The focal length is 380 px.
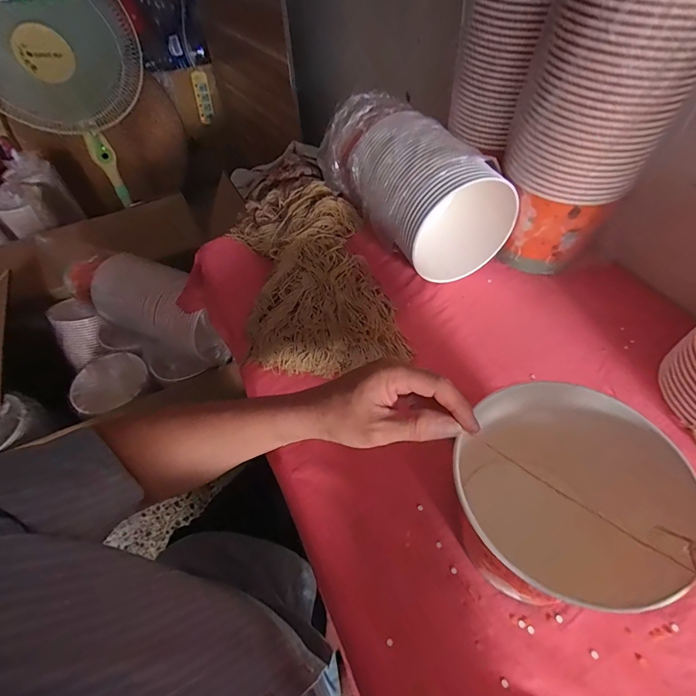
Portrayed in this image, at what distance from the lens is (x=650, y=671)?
0.313m

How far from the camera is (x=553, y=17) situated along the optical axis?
0.432m

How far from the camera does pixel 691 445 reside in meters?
0.430

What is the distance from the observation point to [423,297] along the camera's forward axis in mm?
584

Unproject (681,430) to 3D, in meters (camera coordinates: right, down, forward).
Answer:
(0.384, 0.095, 0.441)

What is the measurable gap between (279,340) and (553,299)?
41.4cm

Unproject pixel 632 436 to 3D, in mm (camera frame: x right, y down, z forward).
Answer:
(223, 69, 300)

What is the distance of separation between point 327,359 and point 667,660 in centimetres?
42.3

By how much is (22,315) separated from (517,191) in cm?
122.2

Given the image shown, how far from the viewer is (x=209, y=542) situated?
566 mm

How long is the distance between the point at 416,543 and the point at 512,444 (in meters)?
0.138

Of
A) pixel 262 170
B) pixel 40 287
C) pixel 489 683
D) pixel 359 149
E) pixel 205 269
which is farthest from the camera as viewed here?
pixel 262 170

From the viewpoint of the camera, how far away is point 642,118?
1.356ft

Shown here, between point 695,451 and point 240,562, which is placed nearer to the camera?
point 695,451

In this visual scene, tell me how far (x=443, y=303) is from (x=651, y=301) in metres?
0.307

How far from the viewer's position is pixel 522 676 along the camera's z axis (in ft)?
1.028

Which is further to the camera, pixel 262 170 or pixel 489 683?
pixel 262 170

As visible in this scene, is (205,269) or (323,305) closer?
(323,305)

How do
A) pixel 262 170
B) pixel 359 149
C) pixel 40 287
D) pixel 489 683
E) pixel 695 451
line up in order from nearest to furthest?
pixel 489 683 < pixel 695 451 < pixel 359 149 < pixel 40 287 < pixel 262 170

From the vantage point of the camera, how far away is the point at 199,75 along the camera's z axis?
5.981 feet

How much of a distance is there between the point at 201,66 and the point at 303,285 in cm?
194.0

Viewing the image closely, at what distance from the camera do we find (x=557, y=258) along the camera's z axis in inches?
23.02

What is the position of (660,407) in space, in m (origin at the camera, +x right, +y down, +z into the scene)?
(0.378, 0.072, 0.463)
